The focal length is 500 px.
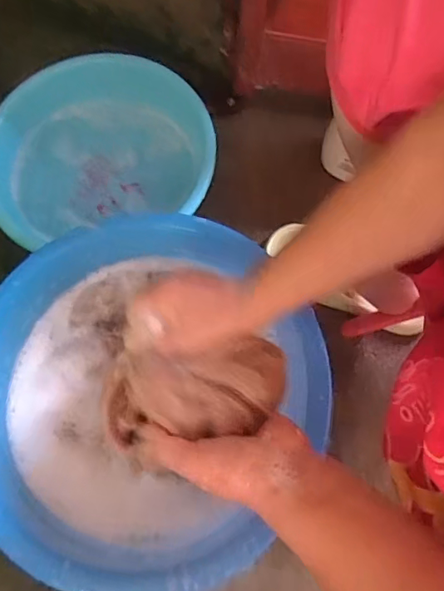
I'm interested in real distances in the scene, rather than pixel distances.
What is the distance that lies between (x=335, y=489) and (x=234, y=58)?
70.0cm

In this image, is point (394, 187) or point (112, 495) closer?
point (394, 187)

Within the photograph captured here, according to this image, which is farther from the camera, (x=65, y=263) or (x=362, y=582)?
(x=65, y=263)

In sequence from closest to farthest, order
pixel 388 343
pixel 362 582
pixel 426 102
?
pixel 362 582, pixel 426 102, pixel 388 343

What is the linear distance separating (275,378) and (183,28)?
2.132 feet

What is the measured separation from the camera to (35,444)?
23.32 inches

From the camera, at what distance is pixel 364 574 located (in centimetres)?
29.7

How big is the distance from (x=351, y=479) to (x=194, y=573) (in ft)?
0.78

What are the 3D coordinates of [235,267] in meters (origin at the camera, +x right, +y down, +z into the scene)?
(0.018, -0.040, 0.659)

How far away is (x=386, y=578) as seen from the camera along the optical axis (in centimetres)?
29.0

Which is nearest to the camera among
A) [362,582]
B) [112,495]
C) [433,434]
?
[433,434]

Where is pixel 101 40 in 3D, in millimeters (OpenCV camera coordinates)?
(-221, -465, 854)

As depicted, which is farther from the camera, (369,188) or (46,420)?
(46,420)

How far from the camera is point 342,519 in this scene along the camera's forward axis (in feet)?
1.05

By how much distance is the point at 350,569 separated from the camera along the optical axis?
0.30 metres

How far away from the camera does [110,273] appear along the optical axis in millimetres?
666

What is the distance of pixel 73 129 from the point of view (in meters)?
0.79

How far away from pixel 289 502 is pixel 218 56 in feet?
2.35

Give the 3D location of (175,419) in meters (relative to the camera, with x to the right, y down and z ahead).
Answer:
(-0.035, 0.090, 0.394)

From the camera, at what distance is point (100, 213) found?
2.497 ft

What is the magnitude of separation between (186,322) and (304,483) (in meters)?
0.15

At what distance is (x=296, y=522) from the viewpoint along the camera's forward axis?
330 mm

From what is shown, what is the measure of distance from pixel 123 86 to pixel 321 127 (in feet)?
1.15
